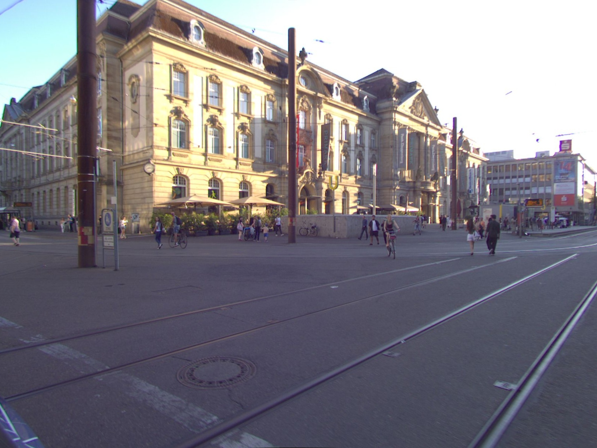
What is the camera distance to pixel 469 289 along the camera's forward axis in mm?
8462

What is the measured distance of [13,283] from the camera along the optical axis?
8739 mm

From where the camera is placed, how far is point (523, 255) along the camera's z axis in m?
16.7

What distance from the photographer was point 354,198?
54.9 metres

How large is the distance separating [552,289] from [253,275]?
7151 mm

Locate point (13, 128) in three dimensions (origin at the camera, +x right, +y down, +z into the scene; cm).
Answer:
(-4847, -1578, 6281)

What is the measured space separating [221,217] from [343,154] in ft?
88.6

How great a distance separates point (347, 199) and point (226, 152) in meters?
21.9

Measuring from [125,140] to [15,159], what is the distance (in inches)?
1600

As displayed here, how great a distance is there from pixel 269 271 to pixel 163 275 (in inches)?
115

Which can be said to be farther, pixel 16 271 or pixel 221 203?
pixel 221 203

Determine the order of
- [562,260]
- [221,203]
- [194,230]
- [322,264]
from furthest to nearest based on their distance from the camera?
[194,230] → [221,203] → [562,260] → [322,264]

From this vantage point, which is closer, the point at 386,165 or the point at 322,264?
the point at 322,264

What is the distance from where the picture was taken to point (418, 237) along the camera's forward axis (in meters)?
31.1

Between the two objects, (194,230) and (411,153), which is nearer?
(194,230)

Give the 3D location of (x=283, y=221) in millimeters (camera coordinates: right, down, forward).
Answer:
(-1350, -215, 32032)

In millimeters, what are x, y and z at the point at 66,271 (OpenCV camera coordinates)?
(-6678, 1321, 10633)

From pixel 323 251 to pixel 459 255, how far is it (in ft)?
20.2

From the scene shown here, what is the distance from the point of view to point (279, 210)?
42.7 metres

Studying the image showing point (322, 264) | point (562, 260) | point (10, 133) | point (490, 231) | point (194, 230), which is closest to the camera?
point (322, 264)

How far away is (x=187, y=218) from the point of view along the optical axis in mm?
28349

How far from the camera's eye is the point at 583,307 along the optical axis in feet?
22.2

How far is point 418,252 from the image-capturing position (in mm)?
18073
